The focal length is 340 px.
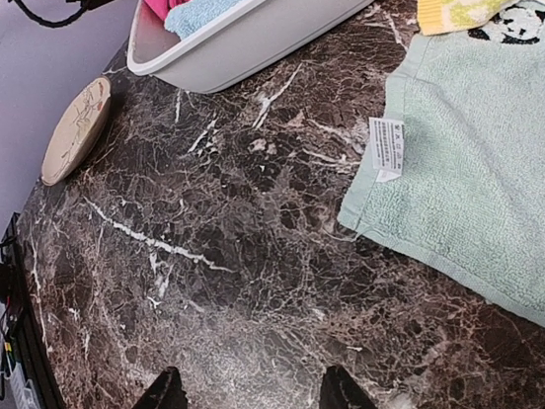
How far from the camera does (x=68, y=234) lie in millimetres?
384

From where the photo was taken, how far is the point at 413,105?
0.623ft

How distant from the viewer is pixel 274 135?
255mm

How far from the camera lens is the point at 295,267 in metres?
0.203

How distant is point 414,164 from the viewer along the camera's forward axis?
0.180 meters

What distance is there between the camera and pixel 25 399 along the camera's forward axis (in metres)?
0.310

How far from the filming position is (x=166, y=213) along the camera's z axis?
0.288 meters

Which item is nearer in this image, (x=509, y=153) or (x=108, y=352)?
(x=509, y=153)

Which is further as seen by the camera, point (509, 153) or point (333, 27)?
point (333, 27)

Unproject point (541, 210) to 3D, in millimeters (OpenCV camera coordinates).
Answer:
(136, 2, 134)

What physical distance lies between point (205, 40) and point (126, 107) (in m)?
0.247

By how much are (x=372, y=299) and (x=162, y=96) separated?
1.088 feet

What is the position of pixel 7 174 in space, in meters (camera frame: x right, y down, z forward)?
(-0.546, -0.066, 0.548)

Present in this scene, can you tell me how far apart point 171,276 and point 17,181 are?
22.14 inches

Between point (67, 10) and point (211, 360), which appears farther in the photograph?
point (67, 10)

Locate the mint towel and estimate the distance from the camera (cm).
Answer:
(498,201), 14.9 cm

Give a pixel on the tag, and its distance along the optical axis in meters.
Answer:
(386, 149), 0.162 meters

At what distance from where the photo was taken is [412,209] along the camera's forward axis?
17.3cm

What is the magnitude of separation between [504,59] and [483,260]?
0.127 m
